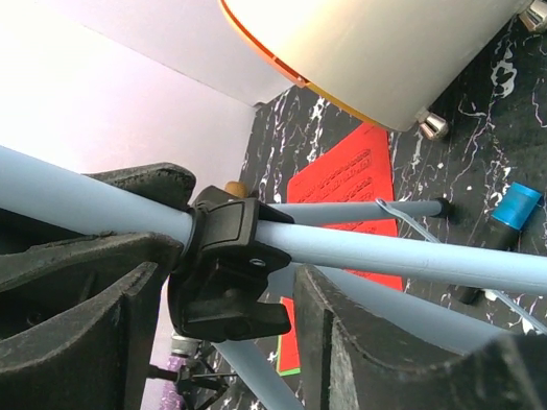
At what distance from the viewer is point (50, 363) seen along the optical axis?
71 millimetres

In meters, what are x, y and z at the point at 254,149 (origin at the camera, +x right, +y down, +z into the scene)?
(-0.040, -0.109, 0.904)

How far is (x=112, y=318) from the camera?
102mm

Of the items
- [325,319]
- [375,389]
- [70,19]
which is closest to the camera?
[375,389]

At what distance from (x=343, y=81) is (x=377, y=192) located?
0.615 ft

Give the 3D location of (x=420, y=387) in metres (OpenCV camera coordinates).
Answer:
(0.015, 0.019, 0.046)

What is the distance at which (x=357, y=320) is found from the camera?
0.094m

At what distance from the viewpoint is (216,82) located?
0.939 m

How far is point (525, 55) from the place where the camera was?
0.426 meters

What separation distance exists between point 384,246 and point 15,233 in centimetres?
15.5

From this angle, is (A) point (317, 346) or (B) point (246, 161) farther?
(B) point (246, 161)

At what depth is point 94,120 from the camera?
82.0cm

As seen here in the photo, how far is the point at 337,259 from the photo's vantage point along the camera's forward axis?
153 mm

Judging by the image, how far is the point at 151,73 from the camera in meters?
0.897

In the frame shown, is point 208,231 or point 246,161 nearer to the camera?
point 208,231

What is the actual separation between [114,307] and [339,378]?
55 mm

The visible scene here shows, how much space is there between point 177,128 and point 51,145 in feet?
0.793

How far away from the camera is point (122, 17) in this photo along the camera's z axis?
0.806m

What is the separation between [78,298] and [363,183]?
1.450 feet

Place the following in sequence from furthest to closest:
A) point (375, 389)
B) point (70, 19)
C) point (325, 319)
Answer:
1. point (70, 19)
2. point (325, 319)
3. point (375, 389)

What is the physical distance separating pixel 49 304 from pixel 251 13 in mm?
295

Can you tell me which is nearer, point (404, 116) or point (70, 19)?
point (404, 116)

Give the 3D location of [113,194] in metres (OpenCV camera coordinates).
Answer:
(-0.054, -0.003, 0.149)
